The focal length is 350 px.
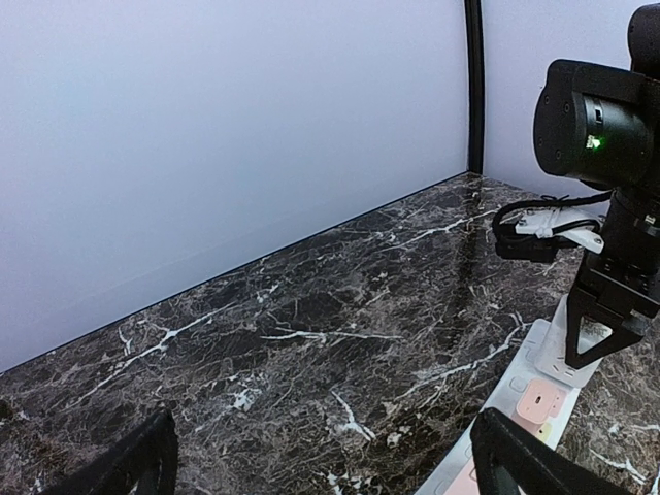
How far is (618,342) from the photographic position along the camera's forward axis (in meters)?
0.186

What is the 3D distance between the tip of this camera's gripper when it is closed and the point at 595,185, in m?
0.198

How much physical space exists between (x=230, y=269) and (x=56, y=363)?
0.332 m

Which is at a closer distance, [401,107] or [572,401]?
[572,401]

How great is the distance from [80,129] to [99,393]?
0.345 metres

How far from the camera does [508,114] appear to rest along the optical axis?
2.406 feet

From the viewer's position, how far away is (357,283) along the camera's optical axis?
0.497m

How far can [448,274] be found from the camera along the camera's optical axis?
48.2 centimetres

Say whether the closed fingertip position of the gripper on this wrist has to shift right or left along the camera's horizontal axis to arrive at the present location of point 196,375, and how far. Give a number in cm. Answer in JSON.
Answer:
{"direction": "left", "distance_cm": 14.8}

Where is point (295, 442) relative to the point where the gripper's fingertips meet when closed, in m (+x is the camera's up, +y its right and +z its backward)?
(-0.127, -0.027, -0.203)

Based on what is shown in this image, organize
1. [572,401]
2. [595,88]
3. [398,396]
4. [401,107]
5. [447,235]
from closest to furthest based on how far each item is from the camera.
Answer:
1. [595,88]
2. [572,401]
3. [398,396]
4. [447,235]
5. [401,107]

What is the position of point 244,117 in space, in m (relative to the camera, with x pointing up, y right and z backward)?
(0.201, -0.117, -0.508)

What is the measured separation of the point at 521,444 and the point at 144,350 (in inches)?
18.23

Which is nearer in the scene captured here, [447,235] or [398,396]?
[398,396]

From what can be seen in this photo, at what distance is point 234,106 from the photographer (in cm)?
49.3

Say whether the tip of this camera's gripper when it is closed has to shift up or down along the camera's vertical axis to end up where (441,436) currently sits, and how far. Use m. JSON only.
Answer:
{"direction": "down", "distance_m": 0.117}

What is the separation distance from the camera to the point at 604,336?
0.209 m

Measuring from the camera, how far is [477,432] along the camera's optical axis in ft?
0.295

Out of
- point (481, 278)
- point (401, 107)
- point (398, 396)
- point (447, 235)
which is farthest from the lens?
point (401, 107)

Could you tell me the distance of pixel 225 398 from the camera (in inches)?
13.70

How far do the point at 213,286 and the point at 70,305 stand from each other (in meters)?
0.239

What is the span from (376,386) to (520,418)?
0.159 meters

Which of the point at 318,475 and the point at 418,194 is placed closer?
the point at 318,475

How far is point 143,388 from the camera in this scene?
14.35 inches

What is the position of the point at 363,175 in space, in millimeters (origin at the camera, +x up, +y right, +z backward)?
(142, 82, -678)

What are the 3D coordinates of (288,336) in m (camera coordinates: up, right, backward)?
(-0.107, -0.040, -0.422)

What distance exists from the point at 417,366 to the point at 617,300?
222 millimetres
